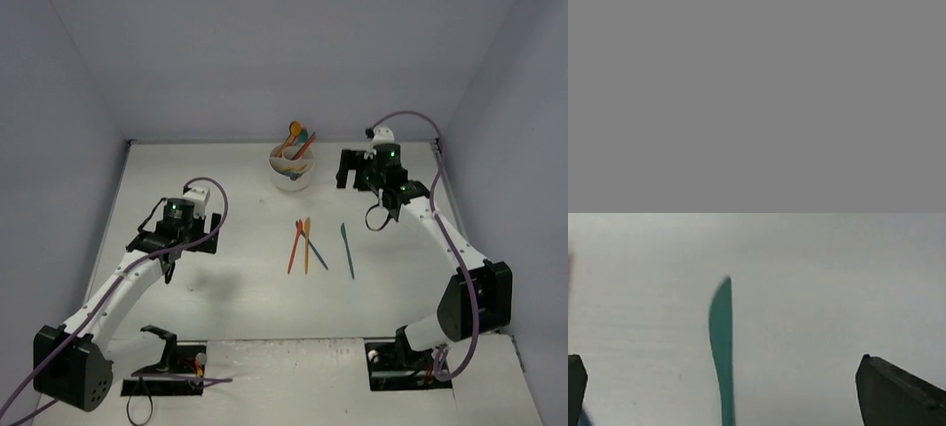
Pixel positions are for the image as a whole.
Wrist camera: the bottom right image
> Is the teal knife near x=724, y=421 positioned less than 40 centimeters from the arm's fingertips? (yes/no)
Yes
